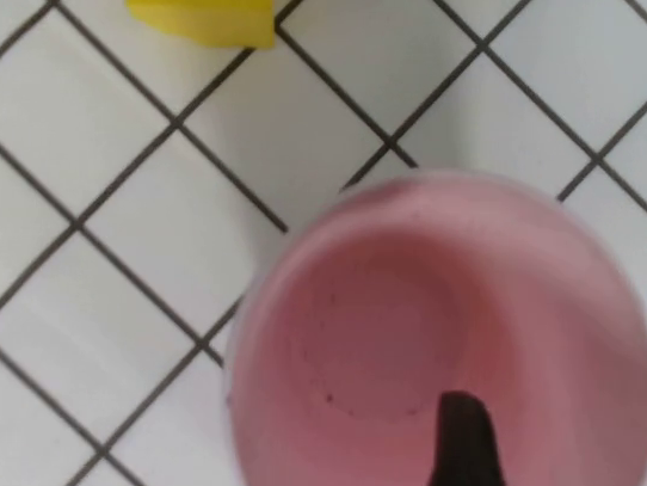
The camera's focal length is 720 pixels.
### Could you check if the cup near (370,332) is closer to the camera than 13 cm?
No

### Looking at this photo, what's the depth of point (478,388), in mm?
Approx. 233 mm

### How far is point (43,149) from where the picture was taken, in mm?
Approx. 247 mm

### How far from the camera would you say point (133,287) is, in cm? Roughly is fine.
Approx. 25 cm

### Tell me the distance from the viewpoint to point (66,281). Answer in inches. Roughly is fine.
Approx. 10 in

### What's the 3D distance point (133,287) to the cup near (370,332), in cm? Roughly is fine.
Approx. 8 cm

